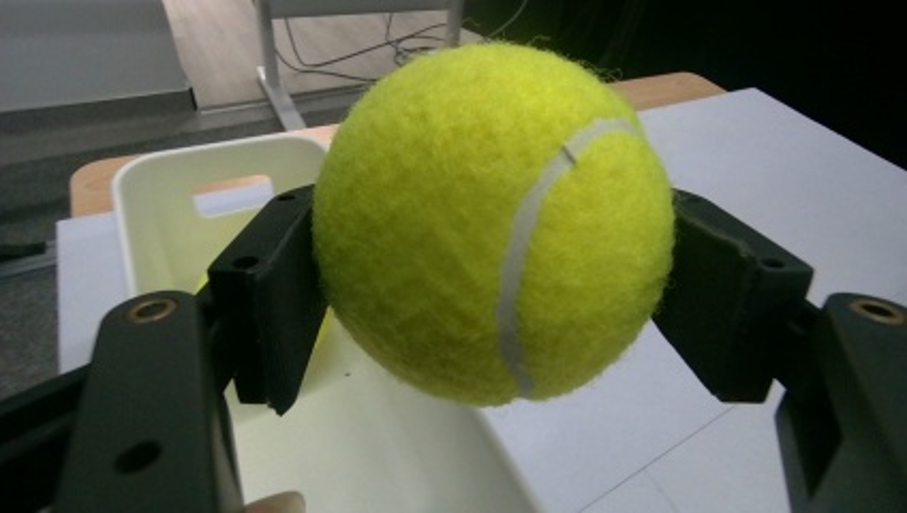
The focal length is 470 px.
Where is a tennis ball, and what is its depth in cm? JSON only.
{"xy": [493, 221], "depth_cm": 7.0}
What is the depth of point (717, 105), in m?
0.595
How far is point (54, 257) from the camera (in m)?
1.110
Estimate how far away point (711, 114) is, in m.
0.574
